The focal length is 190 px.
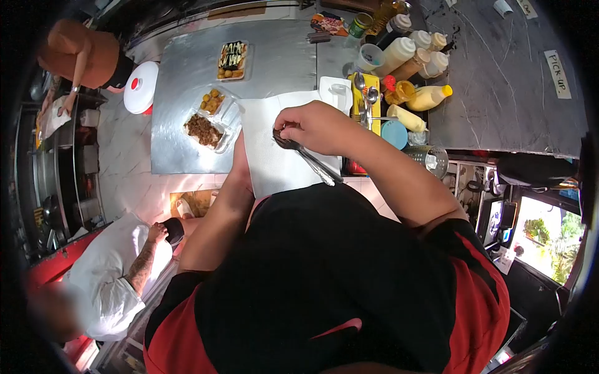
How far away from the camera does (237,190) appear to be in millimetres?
359

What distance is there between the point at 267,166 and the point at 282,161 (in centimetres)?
3.5

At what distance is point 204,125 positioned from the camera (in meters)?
0.539

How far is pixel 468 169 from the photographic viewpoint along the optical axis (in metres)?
1.205

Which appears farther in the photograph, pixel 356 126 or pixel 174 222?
pixel 174 222

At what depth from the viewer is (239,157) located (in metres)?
0.344

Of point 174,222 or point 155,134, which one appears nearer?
point 155,134

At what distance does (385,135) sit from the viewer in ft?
1.852

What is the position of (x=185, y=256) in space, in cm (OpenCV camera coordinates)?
(-24.2, 12.3, 30.0)

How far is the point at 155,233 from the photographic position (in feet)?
1.978

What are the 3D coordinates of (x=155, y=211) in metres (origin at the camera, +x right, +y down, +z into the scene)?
(-1.268, 0.151, 1.186)

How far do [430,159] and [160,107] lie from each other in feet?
3.344

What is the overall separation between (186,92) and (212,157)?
0.267 m

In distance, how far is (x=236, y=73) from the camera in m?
0.516

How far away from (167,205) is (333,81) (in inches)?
58.32

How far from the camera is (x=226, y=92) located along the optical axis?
544 mm

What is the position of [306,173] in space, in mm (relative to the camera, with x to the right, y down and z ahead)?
(-8, -39, 388)

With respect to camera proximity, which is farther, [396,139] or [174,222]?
[174,222]

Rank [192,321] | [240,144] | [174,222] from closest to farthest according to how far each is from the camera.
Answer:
[192,321], [240,144], [174,222]

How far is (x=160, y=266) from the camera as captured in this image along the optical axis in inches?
23.25

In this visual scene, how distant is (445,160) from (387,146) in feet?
1.432

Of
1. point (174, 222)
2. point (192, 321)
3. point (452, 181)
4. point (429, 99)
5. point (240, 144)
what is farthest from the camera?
point (452, 181)

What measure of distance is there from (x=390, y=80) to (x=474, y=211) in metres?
1.568
